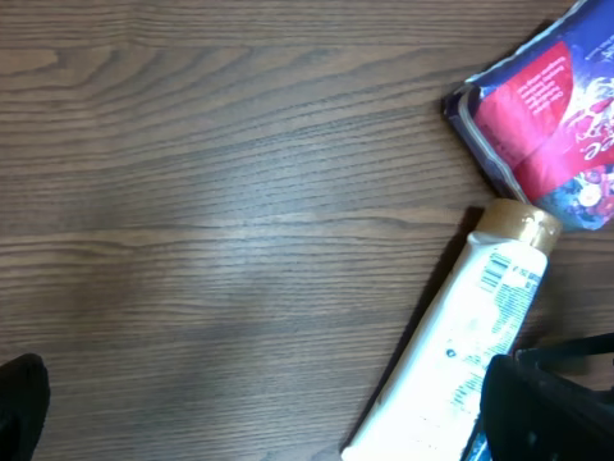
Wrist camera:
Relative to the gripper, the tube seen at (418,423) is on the right.
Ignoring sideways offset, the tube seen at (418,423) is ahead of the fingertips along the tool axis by 4.9 inches.
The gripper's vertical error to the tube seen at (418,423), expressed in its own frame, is 6.6 inches down.
